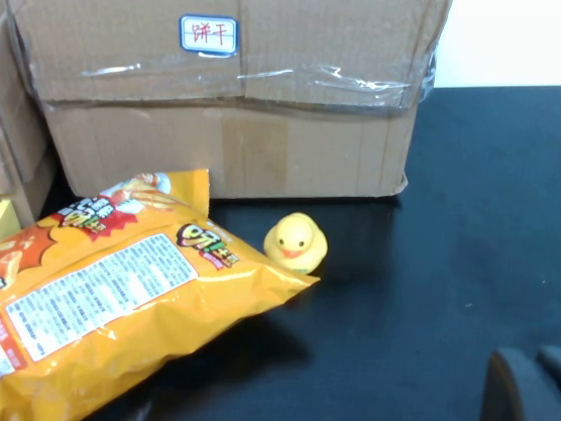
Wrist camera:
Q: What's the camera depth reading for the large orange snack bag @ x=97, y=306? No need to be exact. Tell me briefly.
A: The camera is 35 cm from the large orange snack bag @ x=97, y=306.
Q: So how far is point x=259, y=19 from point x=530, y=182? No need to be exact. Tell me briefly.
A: It comes to 30 cm.
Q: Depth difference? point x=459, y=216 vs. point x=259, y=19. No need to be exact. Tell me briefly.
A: 11 cm behind.
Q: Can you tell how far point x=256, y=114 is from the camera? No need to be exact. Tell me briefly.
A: Roughly 46 cm from the viewpoint.
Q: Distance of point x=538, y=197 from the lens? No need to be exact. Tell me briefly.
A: Around 54 cm.
